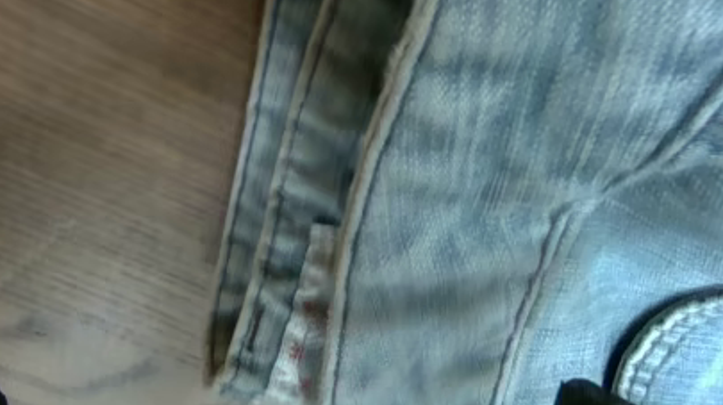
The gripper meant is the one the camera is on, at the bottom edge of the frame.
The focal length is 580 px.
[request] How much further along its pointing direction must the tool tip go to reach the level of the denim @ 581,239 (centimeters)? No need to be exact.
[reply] 8 centimeters.
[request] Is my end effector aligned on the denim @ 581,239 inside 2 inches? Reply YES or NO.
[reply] NO.
